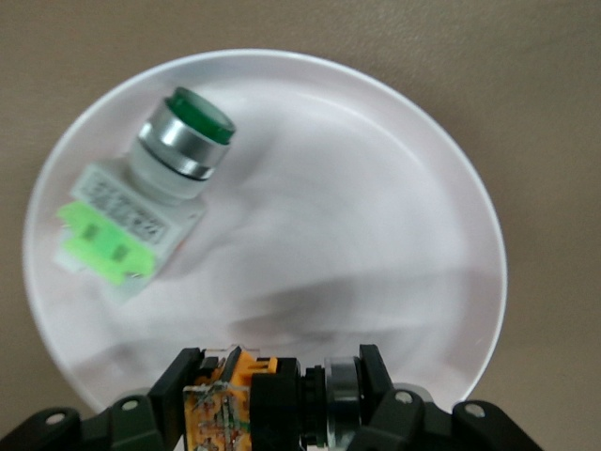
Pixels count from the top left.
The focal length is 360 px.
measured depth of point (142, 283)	13 cm
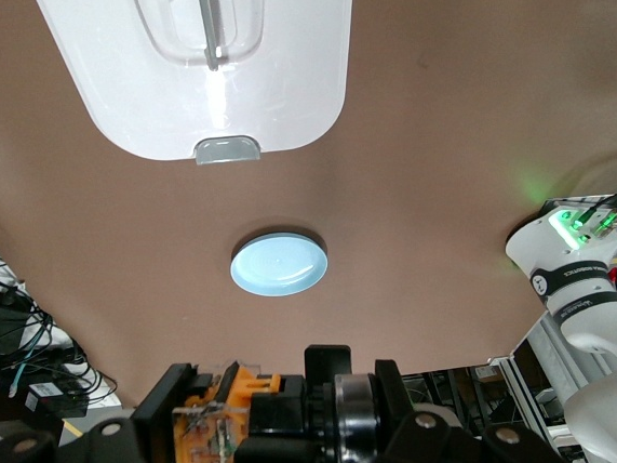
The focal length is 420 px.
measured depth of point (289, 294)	87 cm
